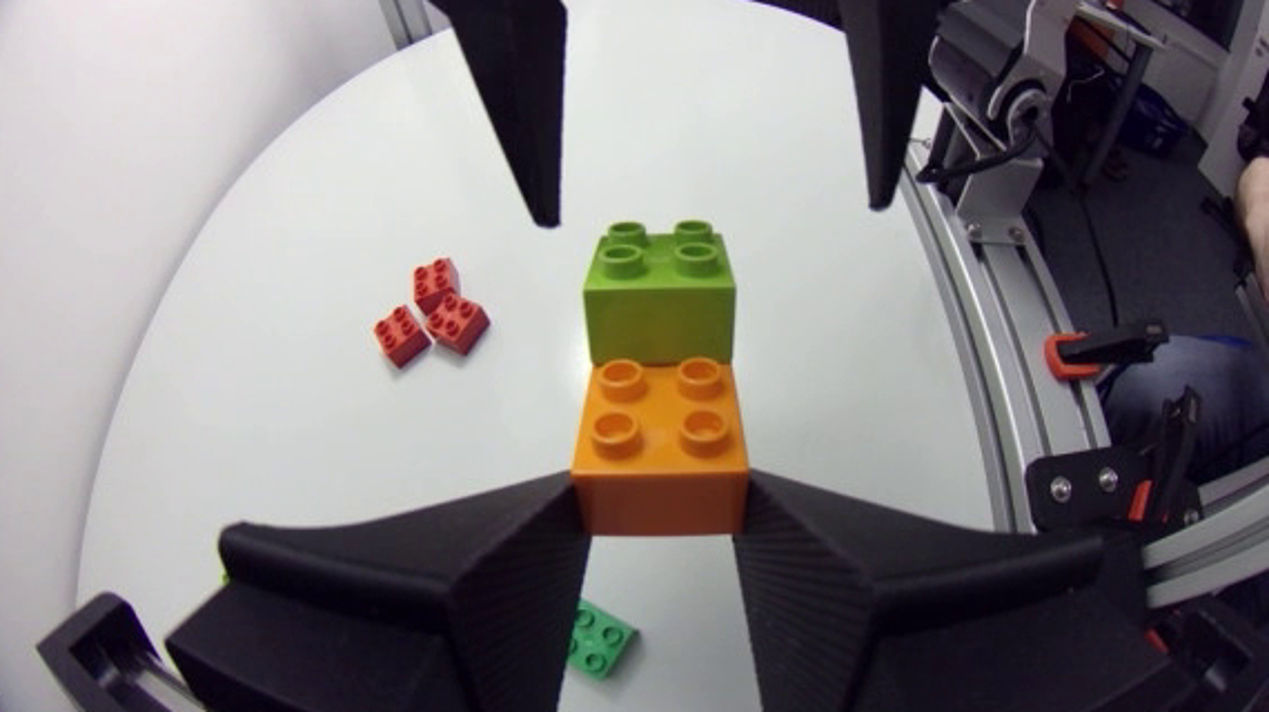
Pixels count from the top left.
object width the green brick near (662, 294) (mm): 31
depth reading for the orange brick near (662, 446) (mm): 92
